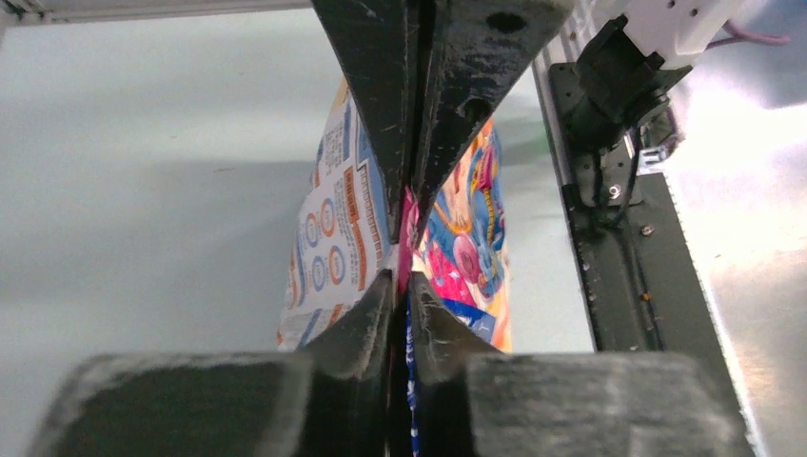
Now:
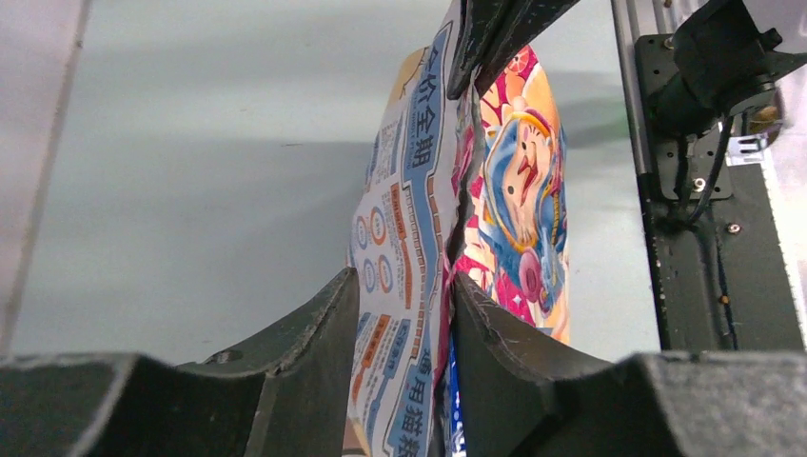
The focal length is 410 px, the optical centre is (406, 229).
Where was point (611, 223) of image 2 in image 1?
[541, 231]
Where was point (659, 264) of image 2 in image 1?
[585, 267]
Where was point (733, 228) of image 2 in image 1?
[646, 231]
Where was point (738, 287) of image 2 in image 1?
[656, 283]
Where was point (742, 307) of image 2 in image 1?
[661, 303]
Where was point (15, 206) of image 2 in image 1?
out of view
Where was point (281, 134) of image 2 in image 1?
[213, 160]
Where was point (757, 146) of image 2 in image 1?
[658, 157]
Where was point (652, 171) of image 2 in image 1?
[572, 182]
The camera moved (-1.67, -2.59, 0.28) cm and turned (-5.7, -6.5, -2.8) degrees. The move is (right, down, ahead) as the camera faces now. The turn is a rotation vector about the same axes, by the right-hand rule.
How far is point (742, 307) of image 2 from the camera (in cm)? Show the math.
Same point in image 1: (661, 303)
Lens distortion: small
With the camera's turn undone = (661, 303) rotated by (5.7, 6.5, 2.8) degrees = (723, 280)
Parallax in y = 280 - 307 = -27 px
Pixels from centre = 280 - 229 = 51 px
Depth = (focal length * move down - pixels from centre * move ahead) / parallax = (410 * (-2.59) - 51 * 0.28) / (-27) = (-1061.9 - 14.28) / (-27) = -1076.18 / (-27) = 39.9 cm
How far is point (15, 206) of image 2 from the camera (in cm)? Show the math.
Same point in image 1: out of view, so can't triangulate
Estimated depth ≈ 49.4 cm
